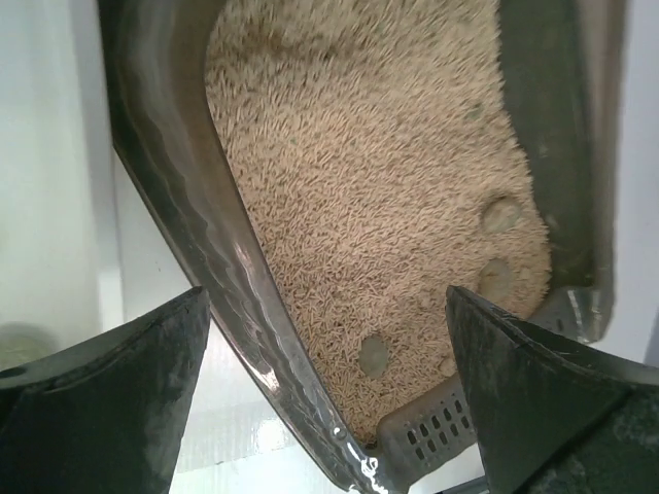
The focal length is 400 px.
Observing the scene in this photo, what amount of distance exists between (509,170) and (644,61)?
0.187 meters

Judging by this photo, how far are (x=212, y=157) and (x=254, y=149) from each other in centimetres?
6.6

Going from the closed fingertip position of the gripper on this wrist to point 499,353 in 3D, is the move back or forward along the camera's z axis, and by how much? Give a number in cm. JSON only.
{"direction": "back", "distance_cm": 4.7}

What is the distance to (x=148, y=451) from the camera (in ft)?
0.328

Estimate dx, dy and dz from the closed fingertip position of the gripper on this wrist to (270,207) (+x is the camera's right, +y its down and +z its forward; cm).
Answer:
(-3.7, -4.4, 10.3)

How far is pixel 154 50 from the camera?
0.538ft

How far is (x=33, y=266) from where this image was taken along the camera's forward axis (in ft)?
0.686

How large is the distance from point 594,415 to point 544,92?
280 mm

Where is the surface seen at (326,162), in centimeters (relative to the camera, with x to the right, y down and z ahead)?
(-0.4, -5.5, 25.8)

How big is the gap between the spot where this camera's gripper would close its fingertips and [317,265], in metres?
0.119

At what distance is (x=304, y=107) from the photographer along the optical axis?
24.8 centimetres

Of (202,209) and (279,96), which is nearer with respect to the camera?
(202,209)

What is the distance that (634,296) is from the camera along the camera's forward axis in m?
0.466

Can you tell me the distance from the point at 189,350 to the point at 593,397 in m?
0.109

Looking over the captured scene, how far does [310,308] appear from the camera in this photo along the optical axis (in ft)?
0.895

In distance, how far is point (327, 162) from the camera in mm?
259

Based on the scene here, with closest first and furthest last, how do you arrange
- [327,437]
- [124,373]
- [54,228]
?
[124,373] → [54,228] → [327,437]

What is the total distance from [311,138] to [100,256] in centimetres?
14.0

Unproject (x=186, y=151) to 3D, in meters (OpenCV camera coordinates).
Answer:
(-0.064, -0.042, 0.174)

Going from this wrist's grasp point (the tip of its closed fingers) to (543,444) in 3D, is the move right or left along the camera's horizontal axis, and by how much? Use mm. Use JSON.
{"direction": "right", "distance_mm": 46}

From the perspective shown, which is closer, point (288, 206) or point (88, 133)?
point (88, 133)

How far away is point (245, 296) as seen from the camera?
0.632 ft

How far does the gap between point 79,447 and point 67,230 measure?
0.173 metres

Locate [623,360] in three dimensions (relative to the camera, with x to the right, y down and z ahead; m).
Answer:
(0.059, 0.023, 0.081)

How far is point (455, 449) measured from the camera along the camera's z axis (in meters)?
0.285

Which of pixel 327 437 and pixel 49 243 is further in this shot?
pixel 327 437

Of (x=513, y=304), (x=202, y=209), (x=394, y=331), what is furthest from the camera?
(x=513, y=304)
